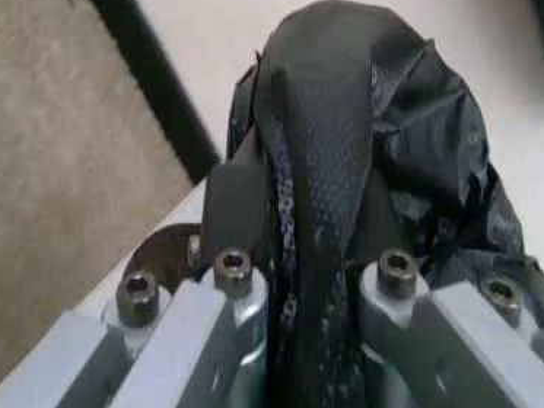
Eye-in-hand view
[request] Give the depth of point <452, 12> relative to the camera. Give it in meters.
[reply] approx. 0.479 meters
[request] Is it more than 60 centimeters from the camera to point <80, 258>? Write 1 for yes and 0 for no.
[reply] 0
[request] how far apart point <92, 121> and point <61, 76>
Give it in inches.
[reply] approx. 1.8 inches
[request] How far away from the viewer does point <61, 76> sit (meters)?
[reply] approx. 0.474 meters
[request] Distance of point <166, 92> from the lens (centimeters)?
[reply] approx. 57.4 centimeters
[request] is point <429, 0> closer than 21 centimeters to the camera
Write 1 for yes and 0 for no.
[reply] 0
